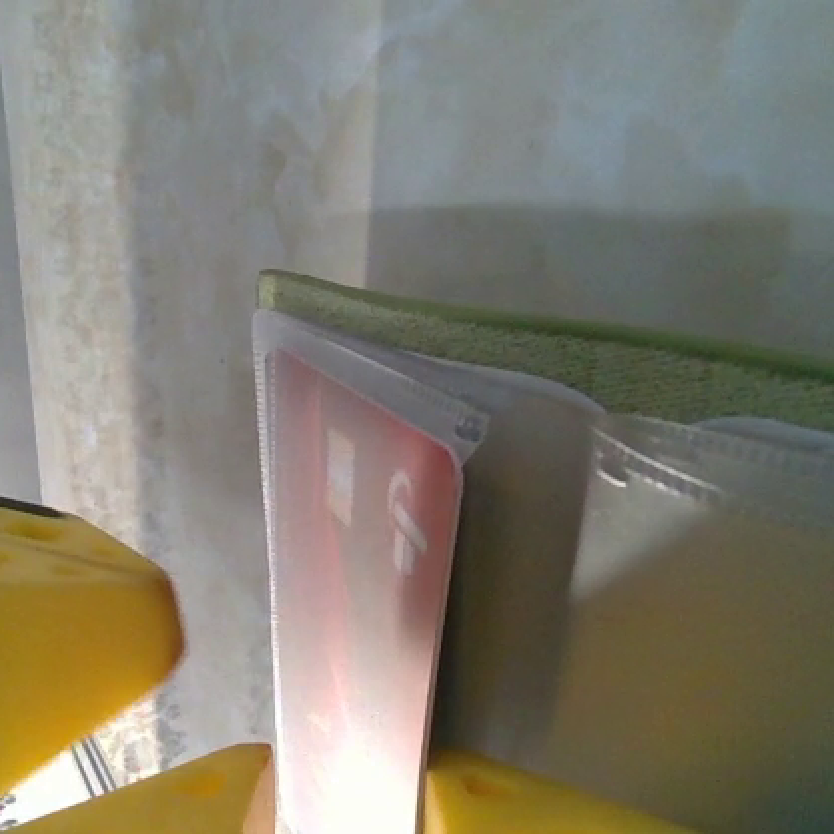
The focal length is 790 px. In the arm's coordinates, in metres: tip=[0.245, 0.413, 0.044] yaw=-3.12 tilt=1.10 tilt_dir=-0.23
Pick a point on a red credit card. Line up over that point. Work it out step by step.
Red credit card: at (368, 489)
Where the gripper would land: (490, 737)
Error right in the image ≈ -0.012 m
Error up in the image ≈ 0.032 m
Image right, in the arm's axes = (cos(yaw), sin(yaw)) = (cos(-3.12), sin(-3.12)) = (-1.000, -0.022)
Image up, in the arm's axes = (-sin(yaw), cos(yaw)) = (0.022, -1.000)
Move = error right × image right + error up × image up = -0.012 × (-1.000, -0.022) + 0.032 × (0.022, -1.000) = (0.013, -0.032) m
New position = tip + move = (0.245, 0.413) + (0.013, -0.032) = (0.258, 0.381) m
Length of the move = √(0.013² + (-0.032)²) = 0.035 m
Lined up before moving (within 0.02 m)? 0.035 ≥ 0.02, so no
